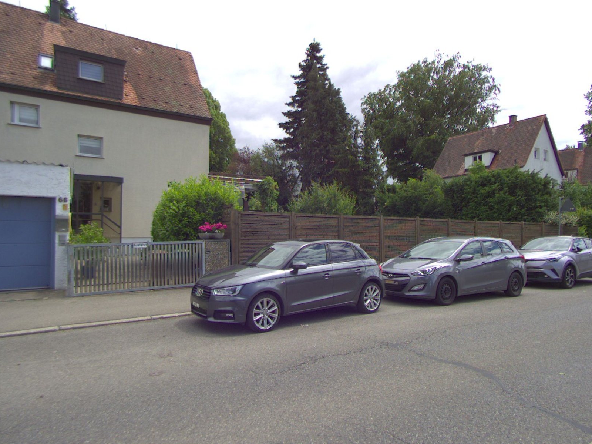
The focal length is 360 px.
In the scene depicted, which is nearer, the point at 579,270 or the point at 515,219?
the point at 579,270

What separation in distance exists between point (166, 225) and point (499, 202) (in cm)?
1812

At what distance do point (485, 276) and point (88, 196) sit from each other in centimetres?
1520

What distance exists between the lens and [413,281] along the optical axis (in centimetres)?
802

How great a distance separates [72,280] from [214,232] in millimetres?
3498

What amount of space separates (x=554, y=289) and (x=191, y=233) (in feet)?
33.3

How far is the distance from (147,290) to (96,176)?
7.91 meters

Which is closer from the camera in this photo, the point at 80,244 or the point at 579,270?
the point at 80,244

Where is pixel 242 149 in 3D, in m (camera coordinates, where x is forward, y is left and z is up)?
(41.44, 6.19, 7.92)

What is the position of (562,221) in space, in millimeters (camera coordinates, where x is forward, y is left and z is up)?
(20627, -14654, 26)

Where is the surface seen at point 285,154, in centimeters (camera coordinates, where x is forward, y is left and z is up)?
(3783, 118, 673)

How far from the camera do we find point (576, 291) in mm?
9613

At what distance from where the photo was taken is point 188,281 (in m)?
9.34

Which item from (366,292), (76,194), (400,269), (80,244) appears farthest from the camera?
(76,194)

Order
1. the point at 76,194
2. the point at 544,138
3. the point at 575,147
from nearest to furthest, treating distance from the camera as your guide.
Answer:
1. the point at 76,194
2. the point at 544,138
3. the point at 575,147

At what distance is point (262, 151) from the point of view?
38.1 meters

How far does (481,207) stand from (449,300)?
15151 millimetres

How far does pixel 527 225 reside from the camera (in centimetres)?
1853

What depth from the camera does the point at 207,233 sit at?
9.84 metres

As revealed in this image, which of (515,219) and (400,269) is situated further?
(515,219)

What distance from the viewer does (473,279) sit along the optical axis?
28.5 ft

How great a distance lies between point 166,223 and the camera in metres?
10.5

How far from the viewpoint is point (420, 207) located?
1006 inches
